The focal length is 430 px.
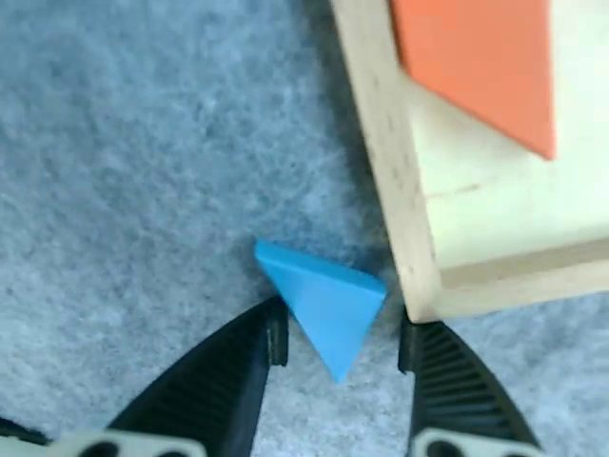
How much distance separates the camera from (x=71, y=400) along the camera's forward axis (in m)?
0.144

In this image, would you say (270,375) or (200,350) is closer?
(200,350)

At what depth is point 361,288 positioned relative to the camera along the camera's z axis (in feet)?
0.344

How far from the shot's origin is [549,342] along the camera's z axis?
0.385ft

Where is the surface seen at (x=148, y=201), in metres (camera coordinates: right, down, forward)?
(-0.041, -0.007, 0.106)

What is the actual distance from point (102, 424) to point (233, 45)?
0.134 metres

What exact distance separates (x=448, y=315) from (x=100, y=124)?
93mm

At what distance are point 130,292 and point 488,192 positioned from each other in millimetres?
97

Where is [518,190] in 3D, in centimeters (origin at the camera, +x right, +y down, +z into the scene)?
(4.5, -0.8, 9.5)

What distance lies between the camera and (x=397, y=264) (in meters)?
0.100

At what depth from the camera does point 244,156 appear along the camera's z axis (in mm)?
98

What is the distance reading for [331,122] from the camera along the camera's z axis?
0.093 meters

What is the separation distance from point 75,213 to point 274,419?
87mm

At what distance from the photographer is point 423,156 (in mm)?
93

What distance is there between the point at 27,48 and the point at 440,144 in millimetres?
90

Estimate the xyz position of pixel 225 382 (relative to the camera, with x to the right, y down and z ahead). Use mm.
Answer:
(-19, 32, 90)

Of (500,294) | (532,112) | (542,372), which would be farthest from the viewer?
(542,372)

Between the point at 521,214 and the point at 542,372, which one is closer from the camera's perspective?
the point at 521,214

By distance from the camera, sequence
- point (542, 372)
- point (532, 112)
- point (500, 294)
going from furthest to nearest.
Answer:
1. point (542, 372)
2. point (500, 294)
3. point (532, 112)

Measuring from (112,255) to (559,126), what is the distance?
0.111 metres

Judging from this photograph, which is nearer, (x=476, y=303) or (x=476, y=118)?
(x=476, y=118)

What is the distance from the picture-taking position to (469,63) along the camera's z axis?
7.6 cm

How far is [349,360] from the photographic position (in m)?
0.118
